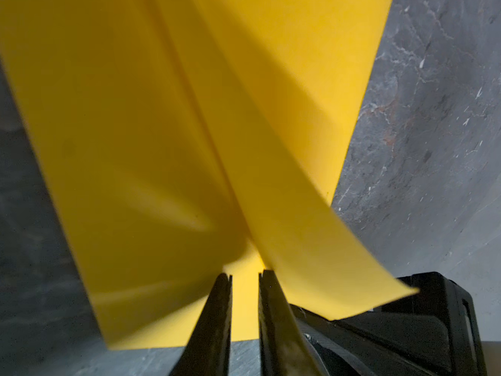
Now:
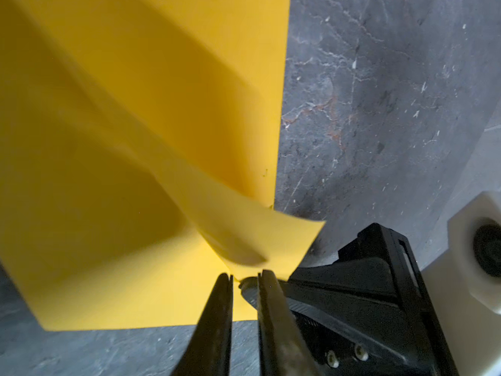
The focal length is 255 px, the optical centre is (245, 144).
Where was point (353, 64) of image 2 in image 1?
[421, 63]
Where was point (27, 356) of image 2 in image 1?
[65, 365]
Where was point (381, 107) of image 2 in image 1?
[437, 112]
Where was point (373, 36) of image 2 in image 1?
[445, 32]
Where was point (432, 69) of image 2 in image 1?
[490, 74]
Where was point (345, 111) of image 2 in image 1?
[404, 114]
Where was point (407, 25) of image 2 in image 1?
[479, 22]
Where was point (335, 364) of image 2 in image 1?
out of view
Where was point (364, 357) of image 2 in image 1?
out of view
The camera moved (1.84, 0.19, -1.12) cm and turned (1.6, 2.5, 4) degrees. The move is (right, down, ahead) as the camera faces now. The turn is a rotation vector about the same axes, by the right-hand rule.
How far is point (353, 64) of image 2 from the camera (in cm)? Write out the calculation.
Match in image 1: (421, 63)
Lens distortion: small, but non-square pixels can throw off triangulation
Depth ≈ 14.0 cm
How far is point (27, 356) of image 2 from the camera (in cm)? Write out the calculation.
Match in image 1: (65, 365)
Lens distortion: small, but non-square pixels can throw off triangulation
Depth ≈ 8.0 cm
